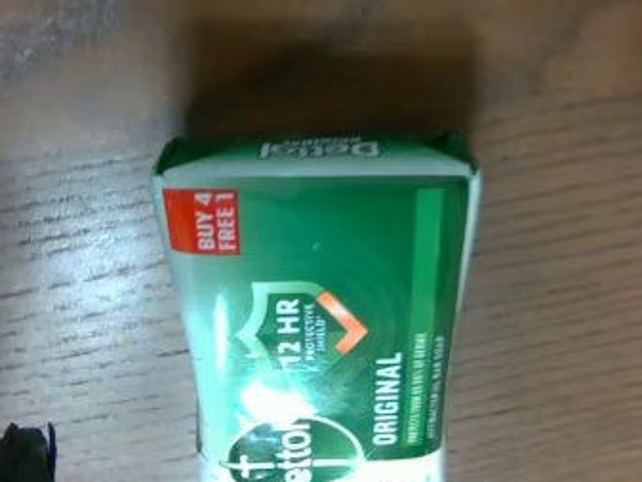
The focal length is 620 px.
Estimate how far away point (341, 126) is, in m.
0.122
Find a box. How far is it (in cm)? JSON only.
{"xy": [317, 223], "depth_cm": 10.2}
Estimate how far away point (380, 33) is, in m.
0.114
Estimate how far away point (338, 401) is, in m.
0.117
